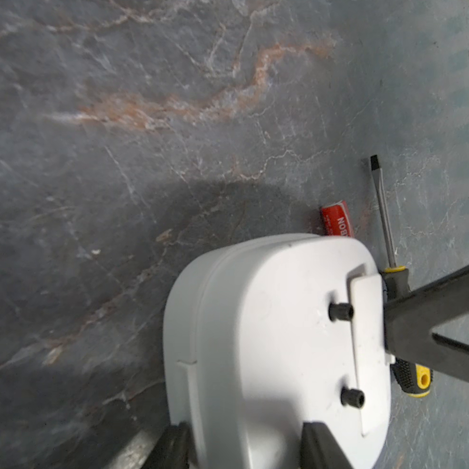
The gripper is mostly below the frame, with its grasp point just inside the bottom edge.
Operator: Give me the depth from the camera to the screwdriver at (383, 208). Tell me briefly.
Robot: 22.4 centimetres.
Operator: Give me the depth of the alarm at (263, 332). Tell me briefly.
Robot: 9.1 centimetres.
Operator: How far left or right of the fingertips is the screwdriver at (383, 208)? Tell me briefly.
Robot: Best guess: 10.0 centimetres to the right.
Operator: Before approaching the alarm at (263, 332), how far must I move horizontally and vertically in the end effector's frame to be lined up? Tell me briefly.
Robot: Shift 0.7 centimetres to the right and 3.1 centimetres up.
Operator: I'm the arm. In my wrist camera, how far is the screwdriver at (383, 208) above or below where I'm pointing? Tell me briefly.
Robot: Around 1.9 centimetres up, I think.
